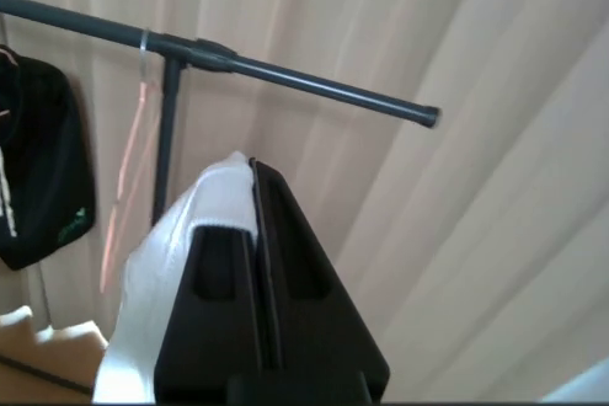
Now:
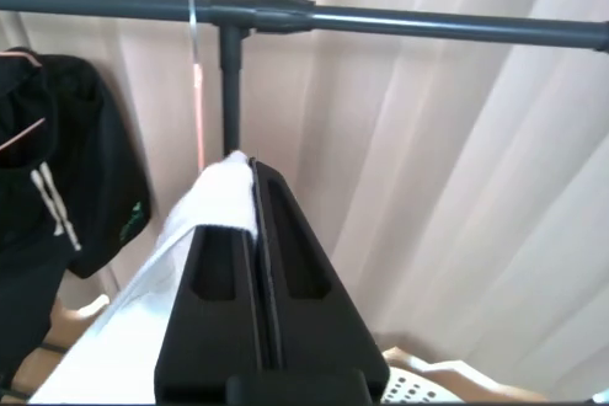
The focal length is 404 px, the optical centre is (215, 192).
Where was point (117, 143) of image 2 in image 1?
[71, 146]
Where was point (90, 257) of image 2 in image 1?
[24, 248]
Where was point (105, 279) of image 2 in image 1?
[32, 287]
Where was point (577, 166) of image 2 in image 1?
[451, 233]
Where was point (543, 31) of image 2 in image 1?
[389, 105]
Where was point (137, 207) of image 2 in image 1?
[80, 212]
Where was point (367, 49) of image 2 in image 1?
[296, 106]
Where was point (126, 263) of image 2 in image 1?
[58, 273]
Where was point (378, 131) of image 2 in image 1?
[299, 176]
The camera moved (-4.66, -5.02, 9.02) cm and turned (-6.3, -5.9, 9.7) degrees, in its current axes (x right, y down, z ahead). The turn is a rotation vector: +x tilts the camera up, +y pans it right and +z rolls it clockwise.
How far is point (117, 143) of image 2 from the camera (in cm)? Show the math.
Same point in image 1: (71, 146)
Lens distortion: small
Corrected for the turn = (71, 146) rotated by (6.3, 5.9, -9.7) degrees = (105, 124)
Disparity in y = 124 - 143 = -19 px
Pixels from centre = 124 - 192 = -68 px
Depth = (focal length * move down - pixels from centre * move ahead) / disparity = (404 * (-5.02) - (-68) * 9.02) / (-19) = (-2028.08 - (-613.36)) / (-19) = -1414.72 / (-19) = 74.5 cm
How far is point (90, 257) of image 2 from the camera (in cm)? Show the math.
Same point in image 1: (24, 248)
Lens distortion: small
Corrected for the turn = (24, 248) rotated by (6.3, 5.9, -9.7) degrees = (82, 228)
Disparity in y = 228 - 257 = -29 px
Pixels from centre = 228 - 192 = 36 px
Depth = (focal length * move down - pixels from centre * move ahead) / disparity = (404 * (-5.02) - 36 * 9.02) / (-29) = (-2028.08 - 324.72) / (-29) = -2352.8 / (-29) = 81.1 cm
